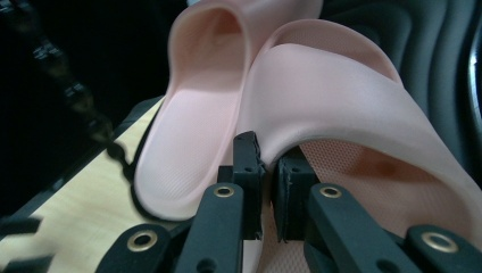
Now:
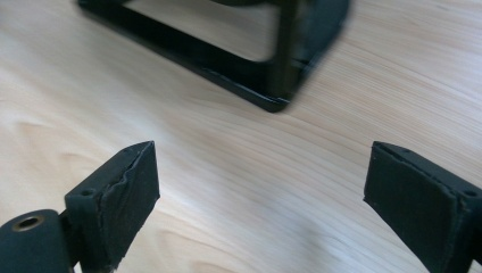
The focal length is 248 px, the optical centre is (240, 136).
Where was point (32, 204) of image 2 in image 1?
out of view
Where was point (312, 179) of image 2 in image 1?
out of view
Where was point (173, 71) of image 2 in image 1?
out of view
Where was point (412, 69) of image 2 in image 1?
out of view
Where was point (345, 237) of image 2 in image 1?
out of view
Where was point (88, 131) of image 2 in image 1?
out of view
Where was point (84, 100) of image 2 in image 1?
out of view
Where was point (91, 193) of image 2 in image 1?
on the gripper
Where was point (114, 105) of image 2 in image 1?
out of view
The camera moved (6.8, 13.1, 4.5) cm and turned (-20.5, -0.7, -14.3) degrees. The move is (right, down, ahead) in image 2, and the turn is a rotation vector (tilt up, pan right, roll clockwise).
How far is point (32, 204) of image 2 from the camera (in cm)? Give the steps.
In image 1: out of view, so can't triangulate
Depth by eye ≈ 16.3 cm
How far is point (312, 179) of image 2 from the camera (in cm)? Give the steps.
In image 1: out of view, so can't triangulate
Depth by eye ≈ 16.1 cm
